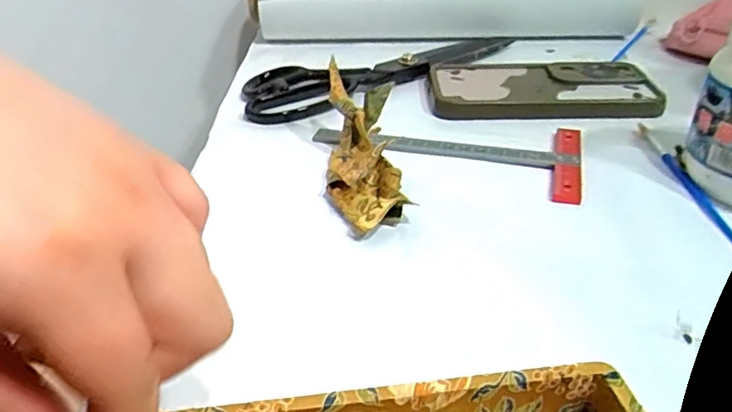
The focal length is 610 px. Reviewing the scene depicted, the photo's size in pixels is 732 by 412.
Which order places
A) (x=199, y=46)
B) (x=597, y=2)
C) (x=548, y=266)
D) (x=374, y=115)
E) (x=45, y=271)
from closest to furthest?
(x=45, y=271), (x=548, y=266), (x=374, y=115), (x=597, y=2), (x=199, y=46)

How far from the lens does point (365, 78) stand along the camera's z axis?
1.515 ft

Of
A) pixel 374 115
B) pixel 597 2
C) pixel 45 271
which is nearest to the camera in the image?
pixel 45 271

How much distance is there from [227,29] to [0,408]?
1.661 ft

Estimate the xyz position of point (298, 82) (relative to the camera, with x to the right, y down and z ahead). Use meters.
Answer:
(-0.051, -0.094, 0.461)

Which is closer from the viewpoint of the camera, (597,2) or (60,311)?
(60,311)

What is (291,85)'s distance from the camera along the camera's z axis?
1.510 ft

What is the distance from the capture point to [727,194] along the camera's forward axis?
0.325 metres

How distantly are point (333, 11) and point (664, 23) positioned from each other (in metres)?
0.327

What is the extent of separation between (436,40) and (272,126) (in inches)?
8.41

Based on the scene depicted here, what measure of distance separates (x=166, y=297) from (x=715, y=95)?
0.292 m

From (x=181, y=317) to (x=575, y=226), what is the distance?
0.225 meters

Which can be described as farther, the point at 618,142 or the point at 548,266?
the point at 618,142

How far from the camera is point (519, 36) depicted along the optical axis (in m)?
0.558

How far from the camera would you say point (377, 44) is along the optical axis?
22.52 inches

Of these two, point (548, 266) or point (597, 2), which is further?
point (597, 2)

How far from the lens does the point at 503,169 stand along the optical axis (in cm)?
36.8

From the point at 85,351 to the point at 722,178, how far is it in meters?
0.318

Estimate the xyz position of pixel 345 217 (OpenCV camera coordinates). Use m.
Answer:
(-0.011, 0.006, 0.324)

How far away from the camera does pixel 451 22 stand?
54.6 centimetres

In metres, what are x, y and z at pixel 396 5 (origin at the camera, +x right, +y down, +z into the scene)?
(0.027, -0.177, 0.536)

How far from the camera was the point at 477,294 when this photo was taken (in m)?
0.305

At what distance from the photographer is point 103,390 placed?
14.7cm
